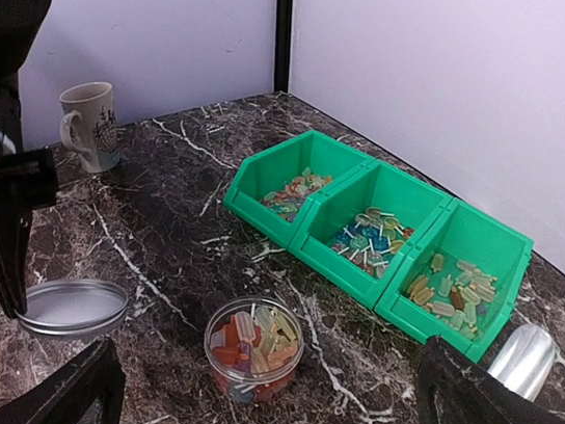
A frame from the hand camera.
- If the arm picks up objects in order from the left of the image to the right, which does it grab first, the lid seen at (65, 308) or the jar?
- the lid
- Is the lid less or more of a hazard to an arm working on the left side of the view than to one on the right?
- more
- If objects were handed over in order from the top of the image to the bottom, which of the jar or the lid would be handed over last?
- the jar
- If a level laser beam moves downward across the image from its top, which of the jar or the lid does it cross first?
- the lid
